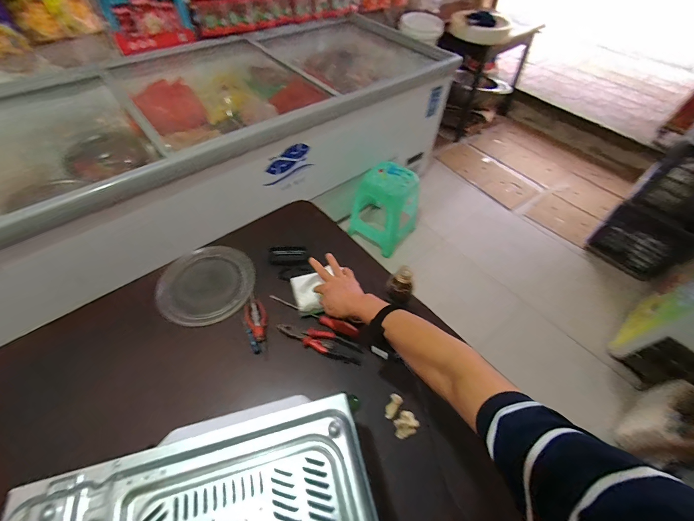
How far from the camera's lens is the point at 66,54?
1419 millimetres

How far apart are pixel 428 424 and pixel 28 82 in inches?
84.24

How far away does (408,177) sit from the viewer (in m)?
1.66

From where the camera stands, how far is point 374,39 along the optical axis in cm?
216.0

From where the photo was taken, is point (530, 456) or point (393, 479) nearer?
point (530, 456)

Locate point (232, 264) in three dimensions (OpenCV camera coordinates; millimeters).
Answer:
(-319, 11, 857)

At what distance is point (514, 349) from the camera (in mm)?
1803

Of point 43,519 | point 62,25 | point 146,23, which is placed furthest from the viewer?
point 146,23

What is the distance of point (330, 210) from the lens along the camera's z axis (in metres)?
1.74

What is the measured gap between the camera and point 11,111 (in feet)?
4.44

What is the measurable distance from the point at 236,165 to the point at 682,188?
243.5cm

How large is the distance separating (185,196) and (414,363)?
132.9 cm

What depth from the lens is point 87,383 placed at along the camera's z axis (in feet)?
2.40

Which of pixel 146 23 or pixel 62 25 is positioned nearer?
pixel 62 25

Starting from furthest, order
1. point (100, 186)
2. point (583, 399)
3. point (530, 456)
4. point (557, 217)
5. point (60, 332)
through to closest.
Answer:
point (557, 217) → point (583, 399) → point (100, 186) → point (60, 332) → point (530, 456)

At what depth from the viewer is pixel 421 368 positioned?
455 millimetres

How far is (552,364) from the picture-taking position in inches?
67.89

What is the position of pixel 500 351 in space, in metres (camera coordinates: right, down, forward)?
(0.935, 0.555, 1.860)

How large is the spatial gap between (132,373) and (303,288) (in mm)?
514

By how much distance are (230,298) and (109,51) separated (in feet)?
5.18

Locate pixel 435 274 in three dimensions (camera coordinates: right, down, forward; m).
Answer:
(0.552, 0.086, 1.911)

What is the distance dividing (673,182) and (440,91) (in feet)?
4.61

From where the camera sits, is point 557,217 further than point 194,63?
Yes
